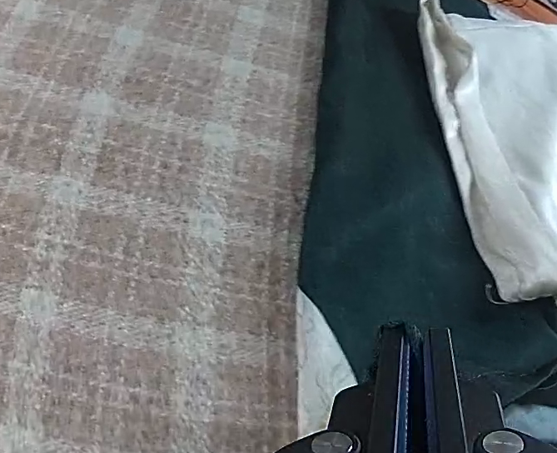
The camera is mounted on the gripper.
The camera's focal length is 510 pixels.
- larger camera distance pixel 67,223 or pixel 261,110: pixel 261,110
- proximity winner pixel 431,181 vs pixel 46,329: pixel 46,329
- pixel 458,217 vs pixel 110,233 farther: pixel 458,217
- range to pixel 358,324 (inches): 6
